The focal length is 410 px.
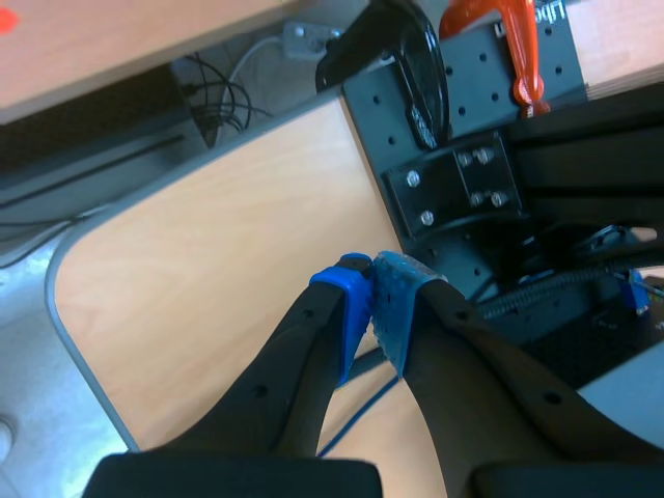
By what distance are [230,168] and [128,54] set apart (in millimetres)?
99

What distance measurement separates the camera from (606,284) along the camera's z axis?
36.1cm

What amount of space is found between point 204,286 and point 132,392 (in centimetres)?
9.1

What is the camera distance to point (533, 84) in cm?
30.7

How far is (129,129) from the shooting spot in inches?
16.79

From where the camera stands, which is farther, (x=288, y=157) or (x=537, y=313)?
(x=537, y=313)

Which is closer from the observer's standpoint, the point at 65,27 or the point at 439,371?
the point at 439,371

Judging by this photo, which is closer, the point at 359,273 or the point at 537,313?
the point at 359,273

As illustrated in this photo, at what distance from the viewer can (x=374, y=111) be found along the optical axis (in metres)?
0.290

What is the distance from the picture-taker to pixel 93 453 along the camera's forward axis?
1.021m

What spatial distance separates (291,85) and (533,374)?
1050 mm

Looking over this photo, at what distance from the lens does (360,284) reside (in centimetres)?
11.4

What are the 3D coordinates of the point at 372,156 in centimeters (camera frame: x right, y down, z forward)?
(2.7, -7.3, 29.5)

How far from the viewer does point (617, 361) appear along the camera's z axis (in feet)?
0.956

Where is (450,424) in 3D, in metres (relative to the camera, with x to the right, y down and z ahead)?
(0.025, 0.036, 0.088)

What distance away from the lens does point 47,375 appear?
38.27 inches

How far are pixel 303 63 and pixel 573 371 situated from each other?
3.092ft

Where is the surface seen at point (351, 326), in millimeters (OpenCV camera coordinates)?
(4, 19, 110)

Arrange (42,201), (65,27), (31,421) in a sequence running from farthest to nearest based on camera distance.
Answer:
(31,421)
(42,201)
(65,27)

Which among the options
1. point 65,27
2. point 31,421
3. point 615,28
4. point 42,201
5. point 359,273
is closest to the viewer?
point 359,273

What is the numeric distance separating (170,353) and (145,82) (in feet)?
0.971

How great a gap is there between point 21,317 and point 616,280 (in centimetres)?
114.5

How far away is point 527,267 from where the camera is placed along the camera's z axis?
0.317 m
